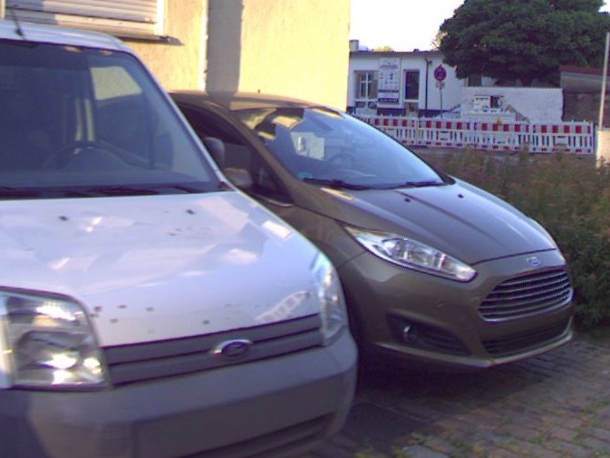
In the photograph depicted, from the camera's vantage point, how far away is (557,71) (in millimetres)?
37022

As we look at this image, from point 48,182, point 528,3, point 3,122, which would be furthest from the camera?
point 528,3

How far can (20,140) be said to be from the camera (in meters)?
4.83

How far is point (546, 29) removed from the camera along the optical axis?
36365 millimetres

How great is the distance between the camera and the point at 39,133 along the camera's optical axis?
492 cm

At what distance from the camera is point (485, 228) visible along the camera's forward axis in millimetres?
4733

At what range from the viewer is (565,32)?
35.3 m

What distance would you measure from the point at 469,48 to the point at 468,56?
0.44 metres

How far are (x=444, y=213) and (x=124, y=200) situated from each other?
192 cm

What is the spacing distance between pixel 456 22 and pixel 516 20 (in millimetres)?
2982

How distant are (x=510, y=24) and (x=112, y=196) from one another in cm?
3431

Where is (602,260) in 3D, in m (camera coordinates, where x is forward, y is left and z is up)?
(6.35, -1.99, -0.18)

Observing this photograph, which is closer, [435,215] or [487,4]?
[435,215]

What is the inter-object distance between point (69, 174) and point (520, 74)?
37743 millimetres

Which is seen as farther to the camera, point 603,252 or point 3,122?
point 603,252

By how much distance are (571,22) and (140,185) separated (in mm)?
34084

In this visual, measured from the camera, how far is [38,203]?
127 inches

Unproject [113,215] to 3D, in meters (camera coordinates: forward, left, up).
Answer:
(3.30, 0.71, 0.05)

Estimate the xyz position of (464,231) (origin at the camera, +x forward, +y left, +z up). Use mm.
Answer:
(4624, -789, 2)

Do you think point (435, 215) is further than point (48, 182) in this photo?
Yes

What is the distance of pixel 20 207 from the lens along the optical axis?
3.16 metres

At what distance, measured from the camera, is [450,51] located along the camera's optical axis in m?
39.2

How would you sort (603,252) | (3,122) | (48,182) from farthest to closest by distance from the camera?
(603,252) > (3,122) > (48,182)
